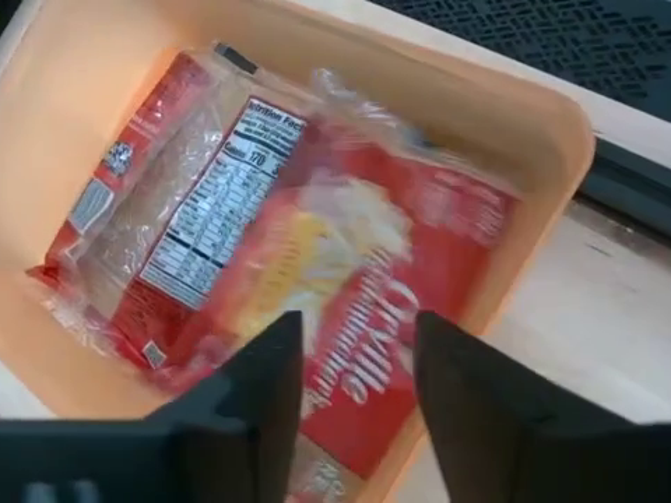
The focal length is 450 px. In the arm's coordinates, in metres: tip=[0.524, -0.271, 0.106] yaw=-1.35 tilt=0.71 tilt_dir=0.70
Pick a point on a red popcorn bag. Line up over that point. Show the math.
Red popcorn bag: pixel (375, 329)
Where the gripper would land: (416, 347)
Error right in the picture ≈ -0.017 m
Error up in the picture ≈ 0.008 m
Picture right, in the arm's axes = (cos(yaw), sin(yaw)) = (cos(-1.35), sin(-1.35)) = (0.219, -0.976)
Picture up, in the arm's axes = (-sin(yaw), cos(yaw)) = (0.976, 0.219)
Move = error right × picture right + error up × picture up = -0.017 × (0.219, -0.976) + 0.008 × (0.976, 0.219) = (0.004, 0.018) m
Target = tip + move = (0.524, -0.271) + (0.004, 0.018) = (0.528, -0.253) m
Length of the move = √(0.004² + 0.018²) = 0.018 m
Lined up before the move (within 0.02 m)? 0.018 < 0.02, so yes
